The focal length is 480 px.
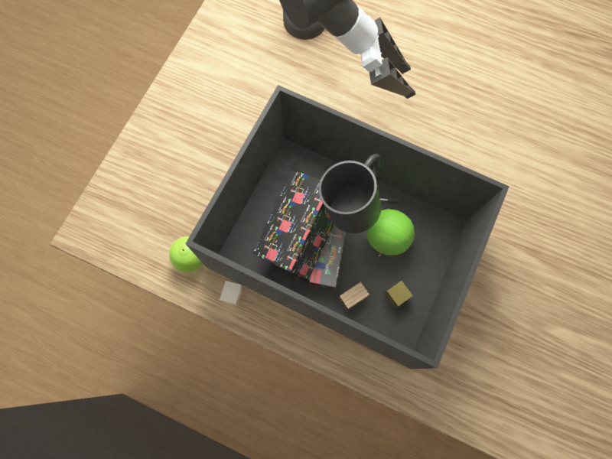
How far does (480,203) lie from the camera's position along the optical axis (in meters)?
0.815

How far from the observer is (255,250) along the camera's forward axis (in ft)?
2.698

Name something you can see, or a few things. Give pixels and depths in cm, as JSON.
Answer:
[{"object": "box", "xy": [296, 227], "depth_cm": 79.4}, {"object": "mug", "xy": [352, 194], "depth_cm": 79.2}, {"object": "block", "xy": [353, 296], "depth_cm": 82.8}, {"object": "cube", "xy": [398, 294], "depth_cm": 82.6}]

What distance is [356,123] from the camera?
2.519 ft

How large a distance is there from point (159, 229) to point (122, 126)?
1.215 meters

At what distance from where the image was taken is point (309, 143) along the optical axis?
2.990ft

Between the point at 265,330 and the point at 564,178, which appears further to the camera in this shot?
the point at 564,178

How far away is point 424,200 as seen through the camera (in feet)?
2.972

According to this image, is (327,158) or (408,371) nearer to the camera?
(408,371)

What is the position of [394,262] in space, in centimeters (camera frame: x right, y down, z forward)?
(16.1, 5.9, 87.5)

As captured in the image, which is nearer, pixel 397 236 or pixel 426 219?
pixel 397 236

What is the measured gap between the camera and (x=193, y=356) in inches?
66.33

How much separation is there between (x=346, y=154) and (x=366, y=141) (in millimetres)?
83

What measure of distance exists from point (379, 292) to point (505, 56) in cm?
57.4

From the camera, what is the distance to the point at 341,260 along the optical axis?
0.875m

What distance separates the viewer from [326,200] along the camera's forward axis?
2.477 feet

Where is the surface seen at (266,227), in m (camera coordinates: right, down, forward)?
(-0.068, -0.003, 0.825)

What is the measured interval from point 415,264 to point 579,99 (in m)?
0.495
